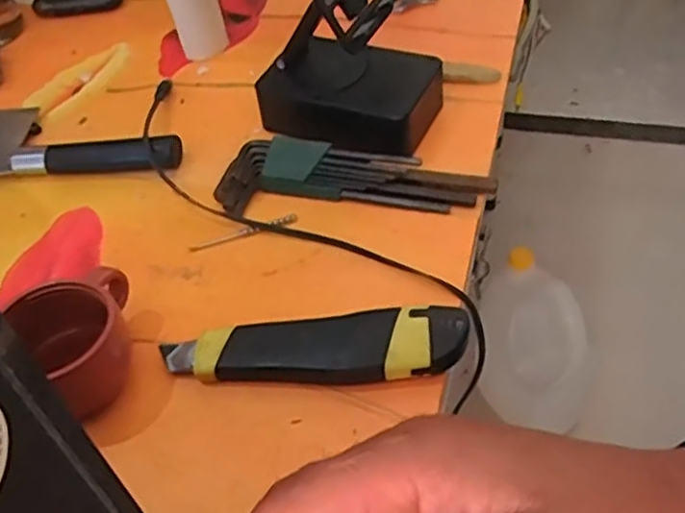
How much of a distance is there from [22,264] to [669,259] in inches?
37.89

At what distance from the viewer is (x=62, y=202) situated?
18.68 inches

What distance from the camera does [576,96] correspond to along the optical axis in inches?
53.96

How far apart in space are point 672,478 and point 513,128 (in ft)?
3.856

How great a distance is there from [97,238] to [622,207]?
962mm

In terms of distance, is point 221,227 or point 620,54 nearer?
point 221,227

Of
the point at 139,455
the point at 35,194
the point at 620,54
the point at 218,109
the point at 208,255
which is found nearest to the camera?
the point at 139,455

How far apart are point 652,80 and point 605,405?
2.375 ft

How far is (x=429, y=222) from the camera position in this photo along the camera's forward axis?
0.430 meters

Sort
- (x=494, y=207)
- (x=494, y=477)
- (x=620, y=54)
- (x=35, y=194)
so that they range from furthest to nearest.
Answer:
1. (x=620, y=54)
2. (x=494, y=207)
3. (x=35, y=194)
4. (x=494, y=477)

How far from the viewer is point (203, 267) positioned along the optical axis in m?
0.424

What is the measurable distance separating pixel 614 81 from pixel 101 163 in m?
1.150

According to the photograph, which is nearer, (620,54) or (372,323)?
(372,323)

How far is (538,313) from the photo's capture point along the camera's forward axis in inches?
29.73

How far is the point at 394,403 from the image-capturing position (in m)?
0.345

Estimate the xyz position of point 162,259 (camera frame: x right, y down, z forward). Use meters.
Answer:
(-0.114, 0.002, 0.432)

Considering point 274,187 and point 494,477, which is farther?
point 274,187

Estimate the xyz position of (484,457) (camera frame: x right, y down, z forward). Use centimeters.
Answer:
(3.8, 5.5, 18.6)

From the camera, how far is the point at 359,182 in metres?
0.449

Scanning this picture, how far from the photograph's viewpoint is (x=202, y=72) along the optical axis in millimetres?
578

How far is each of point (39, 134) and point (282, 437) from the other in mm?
340

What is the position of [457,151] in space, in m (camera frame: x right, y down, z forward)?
(0.081, -0.074, 0.483)

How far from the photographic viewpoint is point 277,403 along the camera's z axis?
1.164 ft
